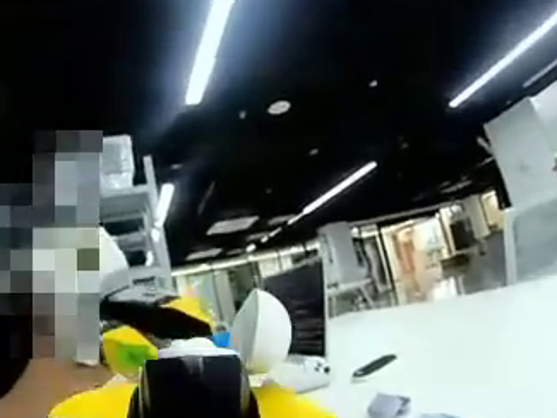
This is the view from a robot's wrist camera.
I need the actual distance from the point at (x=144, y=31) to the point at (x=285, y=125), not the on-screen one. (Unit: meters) ~1.926 m
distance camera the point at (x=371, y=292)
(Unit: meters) ~5.505 m
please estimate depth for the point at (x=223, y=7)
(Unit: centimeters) ~192.2 cm
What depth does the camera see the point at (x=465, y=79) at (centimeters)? ~362.0 cm
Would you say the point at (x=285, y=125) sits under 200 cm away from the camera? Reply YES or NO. NO
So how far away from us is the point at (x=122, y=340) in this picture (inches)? ~7.5 in
